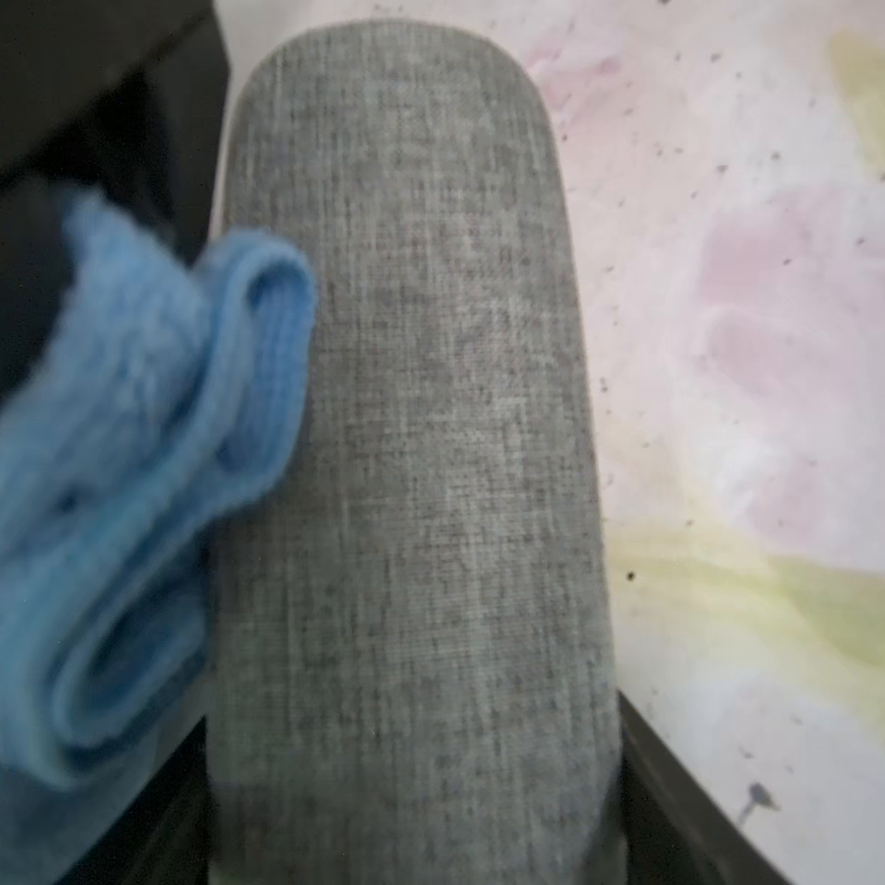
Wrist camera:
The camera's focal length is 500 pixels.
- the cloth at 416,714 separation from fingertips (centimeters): 3.8
